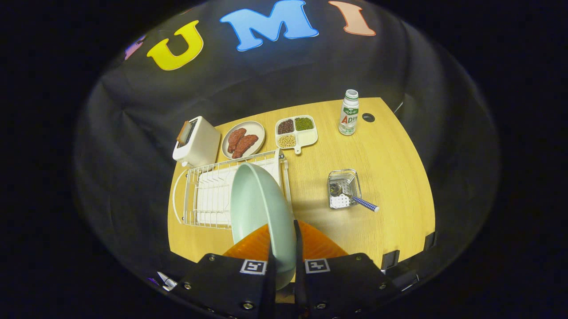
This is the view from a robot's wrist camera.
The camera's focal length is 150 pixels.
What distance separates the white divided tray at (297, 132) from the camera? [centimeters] roughly 53.1 centimeters
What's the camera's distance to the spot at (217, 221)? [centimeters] roughly 44.6 centimeters
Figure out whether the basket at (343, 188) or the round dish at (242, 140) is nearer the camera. the basket
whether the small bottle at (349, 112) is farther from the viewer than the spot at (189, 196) no
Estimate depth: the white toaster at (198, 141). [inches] roughly 18.8 inches
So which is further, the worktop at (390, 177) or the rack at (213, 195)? the rack
